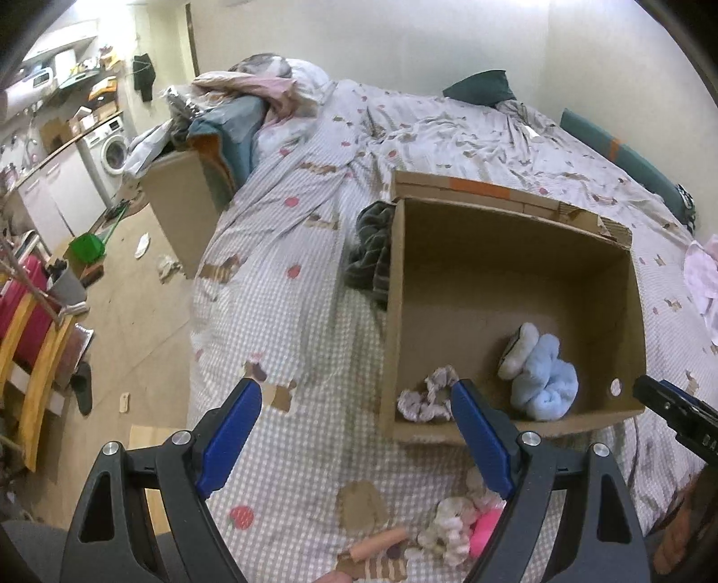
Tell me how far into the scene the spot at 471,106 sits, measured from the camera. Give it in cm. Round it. I'd say 108 cm.
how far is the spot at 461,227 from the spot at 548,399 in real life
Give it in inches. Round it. 7 in or so.
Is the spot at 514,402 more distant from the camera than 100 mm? Yes
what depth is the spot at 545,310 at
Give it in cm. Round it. It's about 28 cm away.
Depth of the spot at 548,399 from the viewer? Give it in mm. I'd estimate 212 mm.
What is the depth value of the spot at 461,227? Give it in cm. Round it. 23 cm from the camera.
